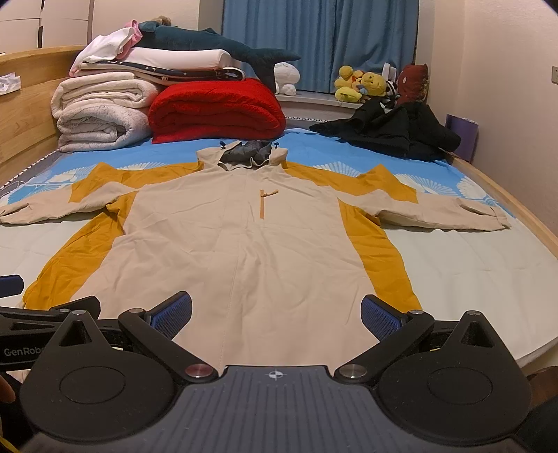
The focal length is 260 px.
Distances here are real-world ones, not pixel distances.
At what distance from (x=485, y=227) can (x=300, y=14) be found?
2.063m

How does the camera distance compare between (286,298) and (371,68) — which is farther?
(371,68)

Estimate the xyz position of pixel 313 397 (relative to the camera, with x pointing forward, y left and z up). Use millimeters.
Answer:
(48, -8, -35)

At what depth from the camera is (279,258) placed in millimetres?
442

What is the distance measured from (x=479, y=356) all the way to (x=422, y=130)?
1199mm

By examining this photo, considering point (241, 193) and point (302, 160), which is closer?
point (241, 193)

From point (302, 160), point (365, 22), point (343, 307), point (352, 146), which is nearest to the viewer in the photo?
point (343, 307)

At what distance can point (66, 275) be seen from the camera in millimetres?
316

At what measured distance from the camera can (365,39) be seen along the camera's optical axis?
168.3 cm

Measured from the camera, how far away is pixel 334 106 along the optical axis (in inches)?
55.31

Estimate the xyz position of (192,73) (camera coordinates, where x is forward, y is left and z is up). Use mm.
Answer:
(938, 373, 705)

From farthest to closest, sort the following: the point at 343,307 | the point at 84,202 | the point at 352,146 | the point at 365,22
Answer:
1. the point at 365,22
2. the point at 352,146
3. the point at 84,202
4. the point at 343,307

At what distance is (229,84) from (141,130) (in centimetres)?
42.8

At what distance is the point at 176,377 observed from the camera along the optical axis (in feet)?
0.179

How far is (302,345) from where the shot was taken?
0.306 m

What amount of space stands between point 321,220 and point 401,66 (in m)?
2.084

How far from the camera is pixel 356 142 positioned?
1068mm

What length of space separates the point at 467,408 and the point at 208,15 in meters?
1.974

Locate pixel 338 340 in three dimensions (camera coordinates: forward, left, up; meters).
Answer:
(0.312, -0.079, -0.138)

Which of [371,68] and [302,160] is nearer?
[302,160]

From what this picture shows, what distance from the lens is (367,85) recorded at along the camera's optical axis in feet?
4.574

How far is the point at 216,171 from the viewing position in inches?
26.48

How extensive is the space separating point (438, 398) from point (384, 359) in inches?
0.81
